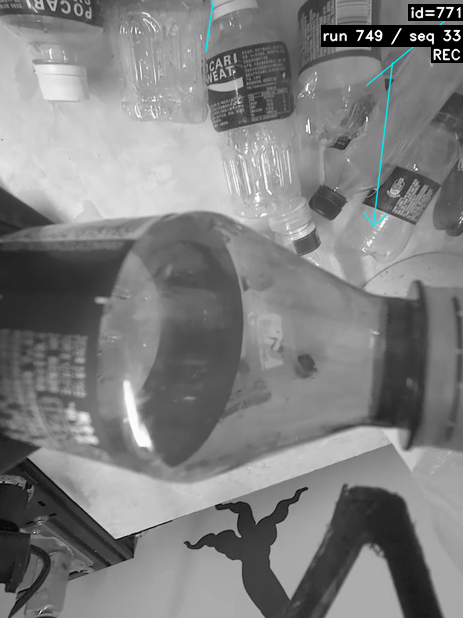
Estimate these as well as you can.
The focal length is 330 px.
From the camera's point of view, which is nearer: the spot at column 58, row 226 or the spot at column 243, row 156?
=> spot at column 58, row 226
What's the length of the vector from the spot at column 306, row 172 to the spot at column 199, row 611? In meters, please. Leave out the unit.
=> 0.703
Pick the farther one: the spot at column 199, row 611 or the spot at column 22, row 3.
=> spot at column 199, row 611
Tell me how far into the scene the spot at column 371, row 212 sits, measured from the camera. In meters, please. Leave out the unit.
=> 0.340
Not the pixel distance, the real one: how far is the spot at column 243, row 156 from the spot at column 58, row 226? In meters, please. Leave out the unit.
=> 0.262
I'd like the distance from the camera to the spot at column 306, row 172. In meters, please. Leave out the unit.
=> 0.348
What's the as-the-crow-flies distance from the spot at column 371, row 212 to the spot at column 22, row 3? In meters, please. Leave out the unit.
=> 0.294
